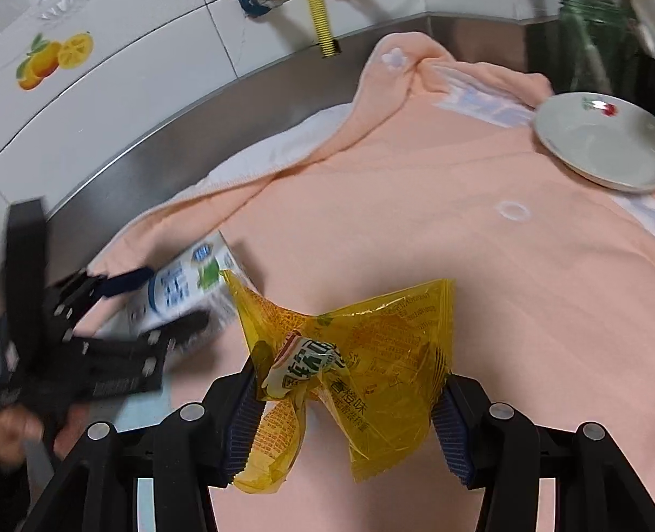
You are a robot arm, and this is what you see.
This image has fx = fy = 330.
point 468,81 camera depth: 0.368m
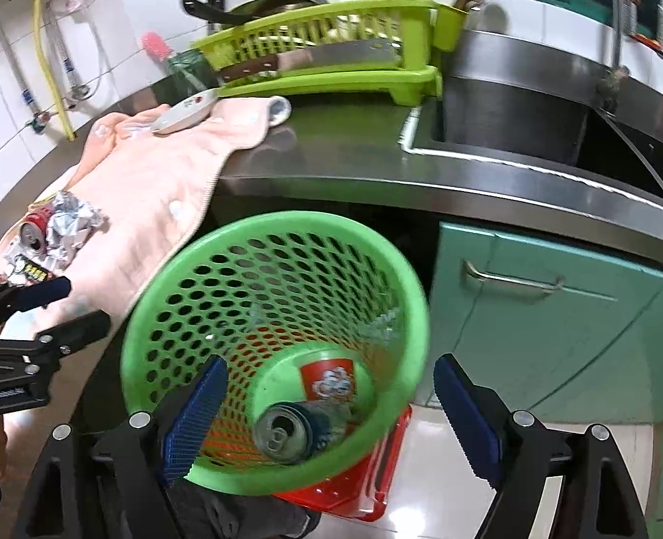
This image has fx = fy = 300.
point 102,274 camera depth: 0.265m
